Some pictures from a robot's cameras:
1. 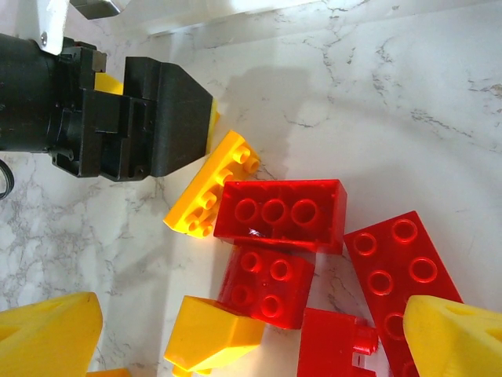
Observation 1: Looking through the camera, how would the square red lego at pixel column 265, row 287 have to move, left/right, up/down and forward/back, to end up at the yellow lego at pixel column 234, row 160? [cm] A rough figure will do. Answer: left: 2, up: 6 and forward: 3
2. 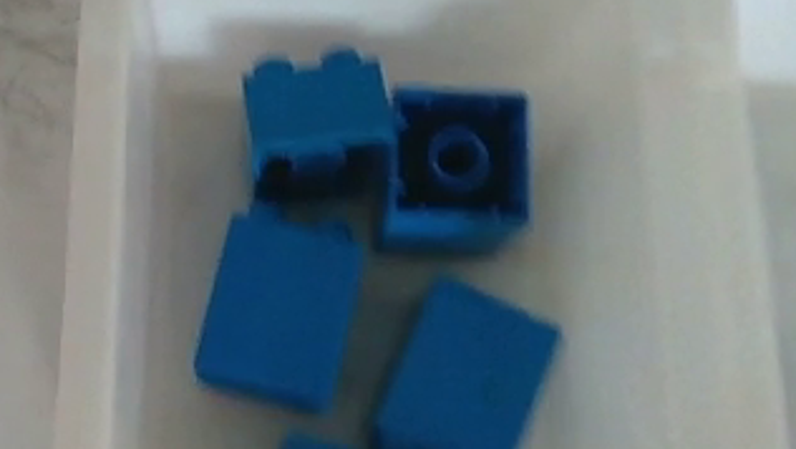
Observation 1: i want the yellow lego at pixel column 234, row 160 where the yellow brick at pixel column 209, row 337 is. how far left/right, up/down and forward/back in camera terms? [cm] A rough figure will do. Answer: left: 1, down: 8 and back: 4
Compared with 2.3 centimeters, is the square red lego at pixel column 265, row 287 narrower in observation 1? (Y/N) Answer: N
